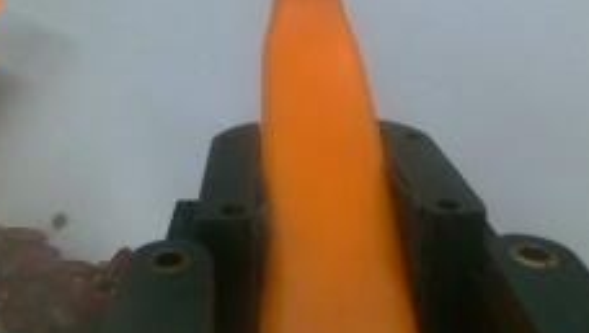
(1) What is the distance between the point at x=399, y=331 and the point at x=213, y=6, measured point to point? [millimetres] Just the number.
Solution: 256
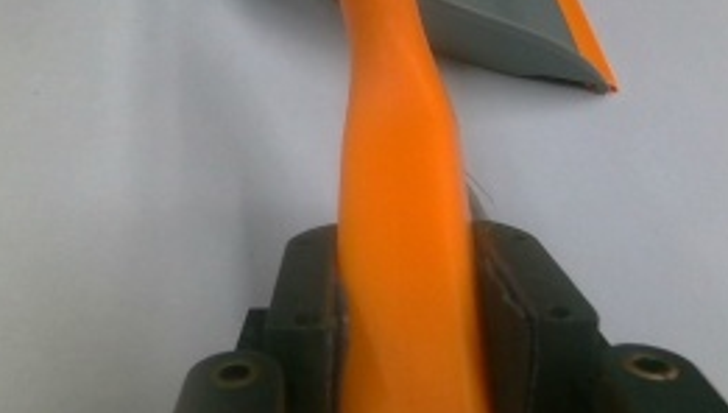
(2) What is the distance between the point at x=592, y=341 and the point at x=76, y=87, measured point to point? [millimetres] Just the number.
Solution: 169
